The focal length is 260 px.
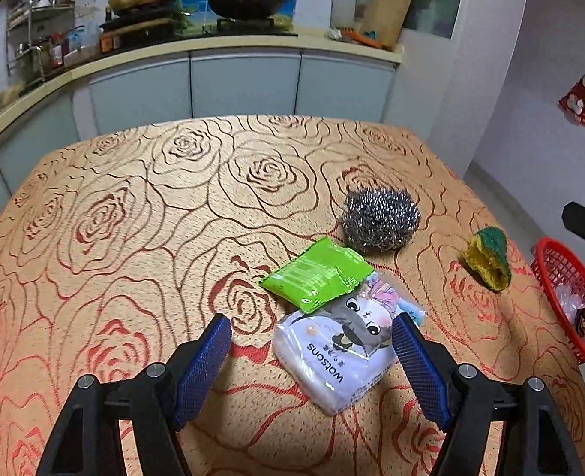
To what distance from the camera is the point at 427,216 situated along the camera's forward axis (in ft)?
0.77

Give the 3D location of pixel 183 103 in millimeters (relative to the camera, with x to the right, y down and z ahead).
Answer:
(-365, -447, 745)

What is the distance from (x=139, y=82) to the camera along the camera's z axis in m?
0.64

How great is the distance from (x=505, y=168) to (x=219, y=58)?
7.001 feet

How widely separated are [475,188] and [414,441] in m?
2.12

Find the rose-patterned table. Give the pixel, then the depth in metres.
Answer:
[139, 231], 0.188 metres

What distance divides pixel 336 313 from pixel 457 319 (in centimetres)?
10.2

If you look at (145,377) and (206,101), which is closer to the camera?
(145,377)

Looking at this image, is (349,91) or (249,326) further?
(349,91)

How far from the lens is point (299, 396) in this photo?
0.391ft

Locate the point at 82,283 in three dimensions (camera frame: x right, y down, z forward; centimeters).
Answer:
(-15.7, 3.1, 14.9)

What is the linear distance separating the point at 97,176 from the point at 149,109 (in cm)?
64.7

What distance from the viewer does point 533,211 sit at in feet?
4.47

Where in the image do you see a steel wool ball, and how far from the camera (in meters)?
(379,218), 0.172 meters

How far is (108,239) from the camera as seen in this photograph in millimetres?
180

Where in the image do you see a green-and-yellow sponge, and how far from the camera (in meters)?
(488, 257), 0.164 meters

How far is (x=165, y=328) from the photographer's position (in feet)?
0.45

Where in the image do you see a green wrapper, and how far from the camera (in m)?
[316, 275], 0.137 m

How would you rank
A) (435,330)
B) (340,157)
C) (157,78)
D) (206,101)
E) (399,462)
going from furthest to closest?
(206,101) > (157,78) > (340,157) > (435,330) > (399,462)

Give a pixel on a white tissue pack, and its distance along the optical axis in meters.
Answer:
(336, 352), 0.112 meters

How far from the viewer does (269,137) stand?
314 millimetres

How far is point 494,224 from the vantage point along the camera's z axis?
0.795ft
